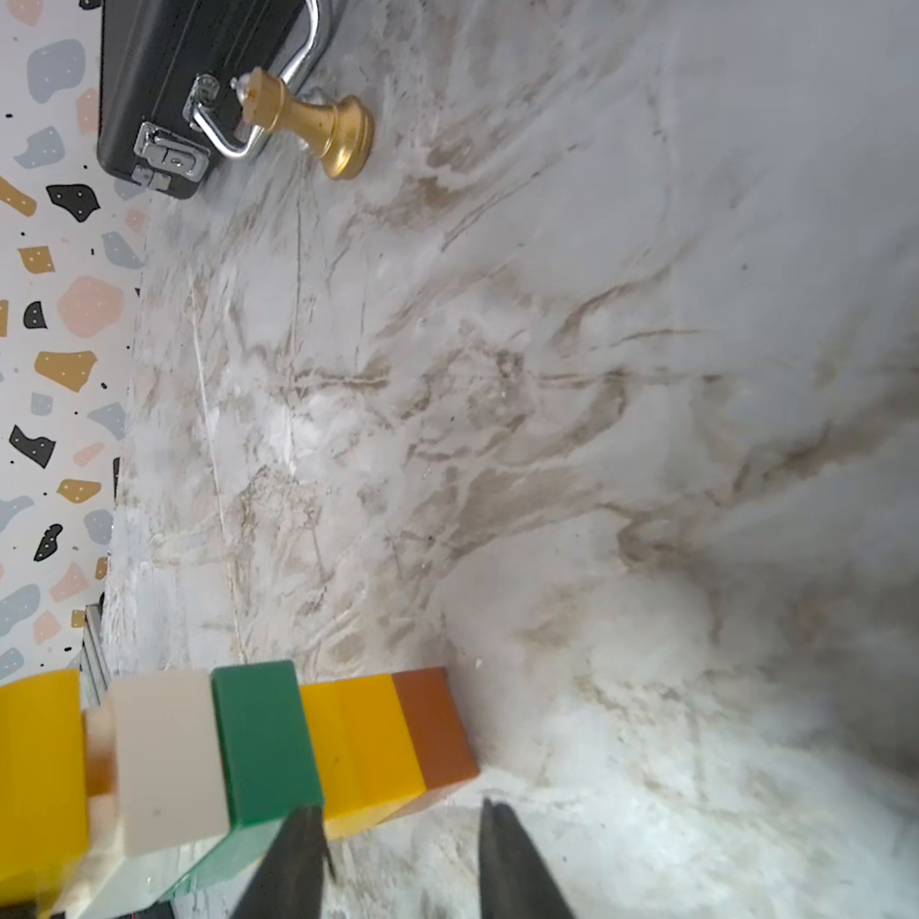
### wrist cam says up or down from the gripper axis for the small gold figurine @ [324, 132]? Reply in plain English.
To point straight at the small gold figurine @ [324, 132], the robot's hand shifts in its camera picture up.

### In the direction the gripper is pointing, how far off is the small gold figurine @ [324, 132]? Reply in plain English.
Along the gripper's pointing direction, the small gold figurine @ [324, 132] lies ahead of the fingertips by 20.2 cm.

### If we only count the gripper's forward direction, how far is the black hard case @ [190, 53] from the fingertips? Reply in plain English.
The forward offset of the black hard case @ [190, 53] from the gripper's fingertips along the approach axis is 30.5 cm.

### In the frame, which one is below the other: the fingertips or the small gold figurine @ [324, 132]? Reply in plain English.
In the frame, the fingertips are below the small gold figurine @ [324, 132].

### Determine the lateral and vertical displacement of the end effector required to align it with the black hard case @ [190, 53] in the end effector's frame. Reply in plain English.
The horizontal and vertical correction to target the black hard case @ [190, 53] is 11.2 cm left and 14.3 cm up.

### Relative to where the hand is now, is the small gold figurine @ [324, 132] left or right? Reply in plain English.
Relative to the end effector, the small gold figurine @ [324, 132] falls on the left.

